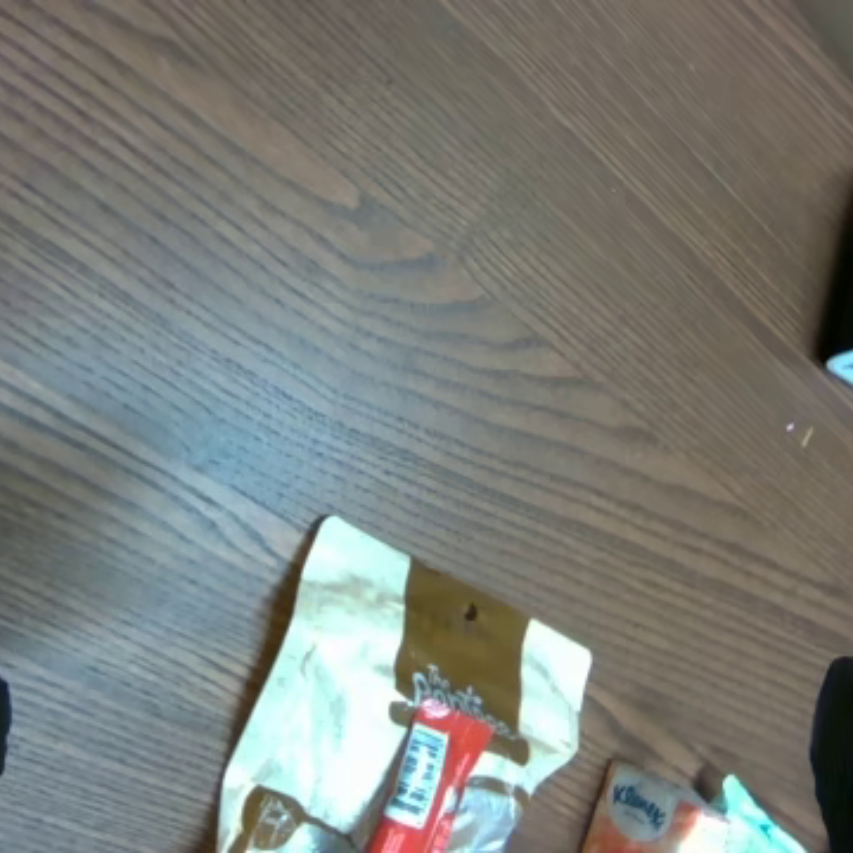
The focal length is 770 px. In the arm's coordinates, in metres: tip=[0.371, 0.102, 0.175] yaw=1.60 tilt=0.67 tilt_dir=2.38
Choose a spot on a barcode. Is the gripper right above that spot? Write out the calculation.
Barcode: at (415, 785)
Spot straight below the gripper: (128, 524)
Error right in the picture ≈ 0.091 m
Error up in the picture ≈ -0.093 m
Picture right, in the arm's axes = (cos(yaw), sin(yaw)) = (cos(1.60), sin(1.60)) = (-0.029, 1.000)
Picture up, in the arm's axes = (-sin(yaw), cos(yaw)) = (-1.000, -0.029)
Move = error right * picture right + error up * picture up = 0.091 * (-0.029, 1.000) + (-0.093) * (-1.000, -0.029) = (0.090, 0.094) m
Target = tip + move = (0.371, 0.102) + (0.090, 0.094) = (0.461, 0.196) m
Distance to move = sqrt(0.090^2 + 0.094^2) = 0.130 m
Lined up (within 0.02 m)? 0.130 >= 0.02, so no
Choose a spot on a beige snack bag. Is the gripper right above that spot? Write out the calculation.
Beige snack bag: at (401, 638)
Spot straight below the gripper: (128, 524)
Error right in the picture ≈ 0.095 m
Error up in the picture ≈ -0.045 m
Picture right, in the arm's axes = (cos(yaw), sin(yaw)) = (cos(1.60), sin(1.60)) = (-0.029, 1.000)
Picture up, in the arm's axes = (-sin(yaw), cos(yaw)) = (-1.000, -0.029)
Move = error right * picture right + error up * picture up = 0.095 * (-0.029, 1.000) + (-0.045) * (-1.000, -0.029) = (0.042, 0.096) m
Target = tip + move = (0.371, 0.102) + (0.042, 0.096) = (0.413, 0.198) m
Distance to move = sqrt(0.042^2 + 0.096^2) = 0.105 m
Lined up (within 0.02 m)? 0.105 >= 0.02, so no
